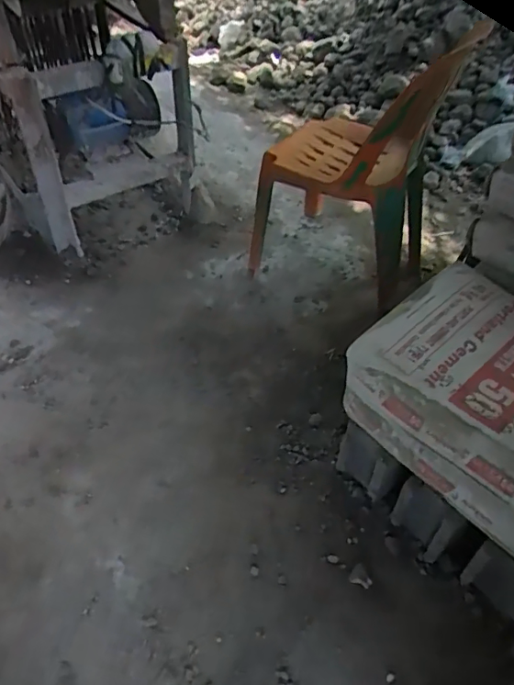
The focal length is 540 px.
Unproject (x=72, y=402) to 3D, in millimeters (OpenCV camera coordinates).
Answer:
(-483, 158, 1416)

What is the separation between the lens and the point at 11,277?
70.30 inches

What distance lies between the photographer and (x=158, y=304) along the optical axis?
1.750m

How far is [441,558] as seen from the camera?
1.109 m

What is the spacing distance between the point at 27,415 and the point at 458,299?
1.083 meters

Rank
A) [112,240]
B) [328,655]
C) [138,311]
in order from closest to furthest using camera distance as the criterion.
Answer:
[328,655] < [138,311] < [112,240]

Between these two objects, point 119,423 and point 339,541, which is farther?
point 119,423

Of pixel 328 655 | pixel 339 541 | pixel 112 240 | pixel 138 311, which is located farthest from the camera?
pixel 112 240

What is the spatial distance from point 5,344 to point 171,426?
596 millimetres

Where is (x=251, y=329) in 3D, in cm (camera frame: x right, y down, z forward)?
(-1.5, -4.0, 162.6)

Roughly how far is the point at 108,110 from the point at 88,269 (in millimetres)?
514

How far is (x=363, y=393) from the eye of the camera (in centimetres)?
102.5

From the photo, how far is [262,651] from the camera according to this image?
3.373ft

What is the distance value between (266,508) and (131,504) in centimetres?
30.5

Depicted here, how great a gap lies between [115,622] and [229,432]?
1.583 feet

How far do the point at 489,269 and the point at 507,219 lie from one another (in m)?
0.110

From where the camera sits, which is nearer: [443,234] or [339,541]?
[339,541]

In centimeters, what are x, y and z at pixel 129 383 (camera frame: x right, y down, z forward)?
(-34.6, 11.1, 146.6)

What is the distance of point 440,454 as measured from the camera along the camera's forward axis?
94.2 cm

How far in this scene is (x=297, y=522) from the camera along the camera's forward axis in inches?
46.93

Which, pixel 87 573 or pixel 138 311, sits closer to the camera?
pixel 87 573

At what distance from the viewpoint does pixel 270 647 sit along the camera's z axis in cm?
103.3

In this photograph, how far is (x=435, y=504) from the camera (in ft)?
3.471
